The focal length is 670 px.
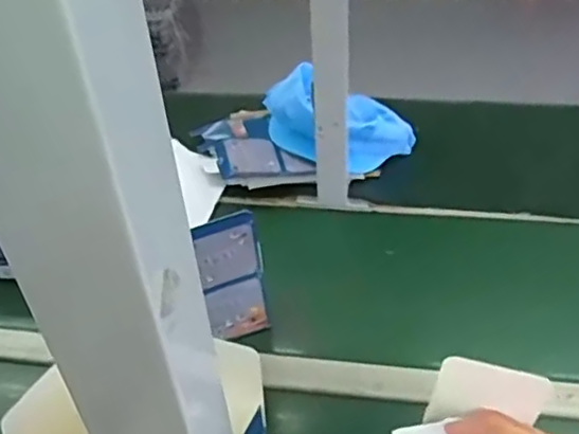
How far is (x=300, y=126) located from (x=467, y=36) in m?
1.985

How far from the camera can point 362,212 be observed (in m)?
0.884

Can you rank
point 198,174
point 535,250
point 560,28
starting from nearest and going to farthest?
point 535,250, point 198,174, point 560,28

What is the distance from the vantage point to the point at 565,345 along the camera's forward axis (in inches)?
32.51

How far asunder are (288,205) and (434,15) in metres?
2.001

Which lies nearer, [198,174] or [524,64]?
[198,174]

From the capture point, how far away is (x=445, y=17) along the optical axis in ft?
8.681

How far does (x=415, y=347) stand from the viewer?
2.843 ft

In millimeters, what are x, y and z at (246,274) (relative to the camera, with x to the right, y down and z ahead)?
(-46, 61, 699)

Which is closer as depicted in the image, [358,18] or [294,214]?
[294,214]

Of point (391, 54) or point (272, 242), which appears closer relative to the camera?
point (272, 242)

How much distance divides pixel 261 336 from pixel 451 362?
315 millimetres

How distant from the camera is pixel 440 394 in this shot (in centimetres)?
51.7

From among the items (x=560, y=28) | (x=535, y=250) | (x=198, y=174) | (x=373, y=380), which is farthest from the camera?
(x=560, y=28)

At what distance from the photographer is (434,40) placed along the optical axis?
8.824ft

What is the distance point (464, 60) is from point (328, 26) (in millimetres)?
2108

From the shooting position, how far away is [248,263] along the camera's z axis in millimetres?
688

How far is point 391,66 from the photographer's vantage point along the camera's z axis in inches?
108.07

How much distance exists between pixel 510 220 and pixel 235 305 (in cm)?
37.3

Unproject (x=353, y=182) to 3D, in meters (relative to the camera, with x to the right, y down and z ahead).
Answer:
(0.088, -0.048, 0.925)

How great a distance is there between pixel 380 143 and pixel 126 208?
779 millimetres

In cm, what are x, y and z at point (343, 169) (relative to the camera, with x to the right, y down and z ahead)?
(7.1, -6.2, 87.9)

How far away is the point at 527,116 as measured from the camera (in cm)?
99.8
